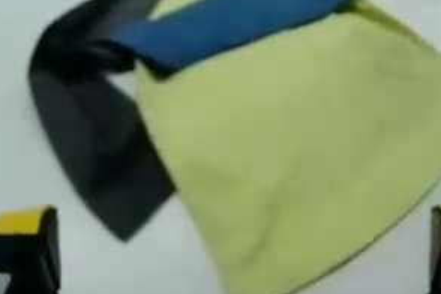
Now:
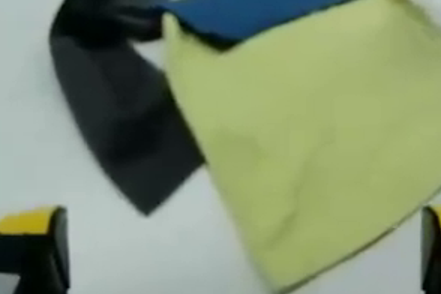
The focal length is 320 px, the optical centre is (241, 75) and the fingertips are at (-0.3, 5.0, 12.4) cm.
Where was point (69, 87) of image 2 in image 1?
[48, 121]
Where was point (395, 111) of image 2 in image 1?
[370, 126]
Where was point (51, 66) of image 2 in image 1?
[30, 100]
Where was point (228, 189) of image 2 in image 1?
[200, 215]
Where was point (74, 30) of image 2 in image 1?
[51, 65]
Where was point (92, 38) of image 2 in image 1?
[68, 72]
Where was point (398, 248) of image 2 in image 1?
[376, 262]
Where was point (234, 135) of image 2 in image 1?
[206, 161]
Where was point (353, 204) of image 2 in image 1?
[327, 223]
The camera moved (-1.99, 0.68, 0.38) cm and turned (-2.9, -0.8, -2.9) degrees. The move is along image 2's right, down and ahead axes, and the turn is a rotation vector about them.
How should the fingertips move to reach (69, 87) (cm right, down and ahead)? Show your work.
Same point in image 1: (48, 121)
Lens distortion: too large to triangulate
Depth ≈ 22.5 cm
Right of the camera ≈ -13.5 cm
Down from the camera ≈ 1.0 cm
From the fingertips = (right, down, depth) − fingertips = (-13.5, 1.0, 22.5) − (-0.3, 5.0, 12.4) = (-13.2, -4.0, 10.1) cm
Between the fingers? no
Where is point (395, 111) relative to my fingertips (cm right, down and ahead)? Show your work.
Same point in image 1: (370, 126)
Lens distortion: too large to triangulate
Depth ≈ 25.6 cm
Right of the camera ≈ 13.5 cm
Down from the camera ≈ 3.2 cm
From the fingertips = (right, down, depth) − fingertips = (13.5, 3.2, 25.6) − (-0.3, 5.0, 12.4) = (13.8, -1.8, 13.2) cm
Between the fingers? no
